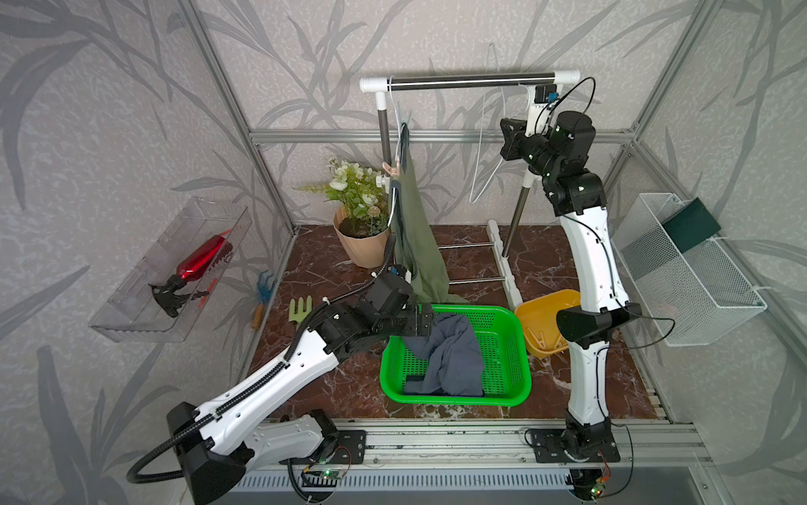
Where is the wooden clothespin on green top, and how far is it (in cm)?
(391, 171), 62.6 cm
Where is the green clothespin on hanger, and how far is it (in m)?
(409, 120), 0.841 m
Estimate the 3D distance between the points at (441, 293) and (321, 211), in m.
0.59
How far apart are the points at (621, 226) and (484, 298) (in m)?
0.45
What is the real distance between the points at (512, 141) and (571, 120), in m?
0.12
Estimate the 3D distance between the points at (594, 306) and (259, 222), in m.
1.03
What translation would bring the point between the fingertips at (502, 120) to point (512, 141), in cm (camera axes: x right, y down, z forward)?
0.1, 7.7, -7.9
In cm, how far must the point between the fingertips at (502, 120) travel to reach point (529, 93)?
11.1
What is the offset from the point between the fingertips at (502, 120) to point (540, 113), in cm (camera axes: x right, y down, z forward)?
3.5, 4.7, -13.6
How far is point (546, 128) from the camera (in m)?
0.60
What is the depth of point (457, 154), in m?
1.04
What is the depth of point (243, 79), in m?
0.85
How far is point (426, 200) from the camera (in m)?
1.18
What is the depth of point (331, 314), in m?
0.49
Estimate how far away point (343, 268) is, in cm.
110.3
